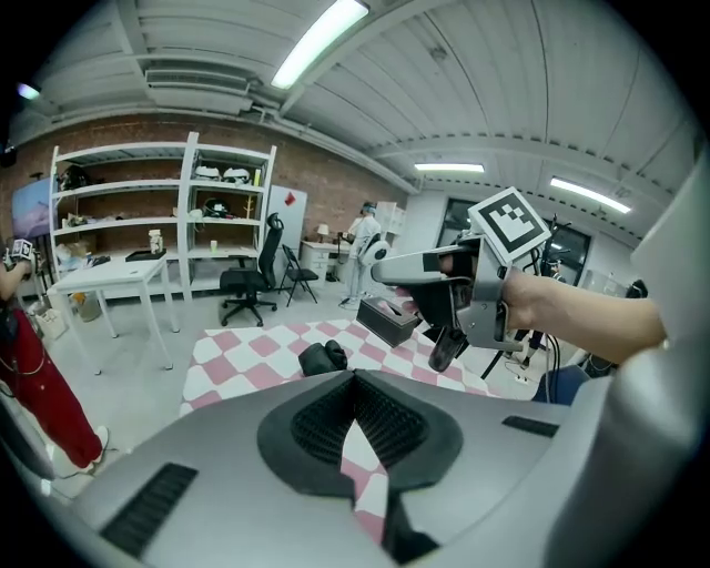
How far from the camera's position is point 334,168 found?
2941 mm

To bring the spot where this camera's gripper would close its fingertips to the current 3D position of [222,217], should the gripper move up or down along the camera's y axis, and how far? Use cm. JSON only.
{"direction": "up", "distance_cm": 90.9}

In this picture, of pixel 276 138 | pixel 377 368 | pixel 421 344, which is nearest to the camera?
pixel 377 368

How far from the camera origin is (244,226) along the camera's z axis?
238.0 centimetres

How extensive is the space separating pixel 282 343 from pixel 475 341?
1.651 ft

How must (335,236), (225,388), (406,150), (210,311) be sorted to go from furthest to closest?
(335,236) → (406,150) → (210,311) → (225,388)

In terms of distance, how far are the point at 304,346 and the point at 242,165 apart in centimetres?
300.8

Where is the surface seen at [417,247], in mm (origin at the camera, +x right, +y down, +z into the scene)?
(1822, -1127, 4660)

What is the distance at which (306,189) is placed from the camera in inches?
110.39

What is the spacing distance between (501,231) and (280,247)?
261.9 cm

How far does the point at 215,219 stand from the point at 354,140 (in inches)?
116.51

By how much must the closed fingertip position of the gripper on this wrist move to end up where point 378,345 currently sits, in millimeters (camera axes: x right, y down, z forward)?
(77, 160, 473)

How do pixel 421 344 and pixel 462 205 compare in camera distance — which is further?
pixel 462 205

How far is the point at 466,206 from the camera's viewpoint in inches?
147.09

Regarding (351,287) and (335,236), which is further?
(335,236)

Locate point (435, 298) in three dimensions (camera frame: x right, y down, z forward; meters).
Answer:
(0.093, 0.015, 0.184)

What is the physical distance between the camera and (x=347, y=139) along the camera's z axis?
275.5cm

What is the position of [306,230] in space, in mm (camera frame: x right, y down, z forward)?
(-951, -1110, 3138)

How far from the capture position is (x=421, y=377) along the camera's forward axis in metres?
0.462

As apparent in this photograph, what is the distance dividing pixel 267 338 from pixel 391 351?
1.360 ft

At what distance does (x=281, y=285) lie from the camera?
2517mm

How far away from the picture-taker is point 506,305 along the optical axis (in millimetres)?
135

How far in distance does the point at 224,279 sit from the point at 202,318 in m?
0.556

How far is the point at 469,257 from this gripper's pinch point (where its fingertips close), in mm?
142

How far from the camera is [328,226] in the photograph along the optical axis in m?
3.390

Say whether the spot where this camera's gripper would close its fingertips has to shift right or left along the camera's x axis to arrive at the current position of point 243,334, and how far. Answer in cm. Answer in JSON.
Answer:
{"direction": "left", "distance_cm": 36.5}

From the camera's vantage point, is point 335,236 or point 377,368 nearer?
point 377,368
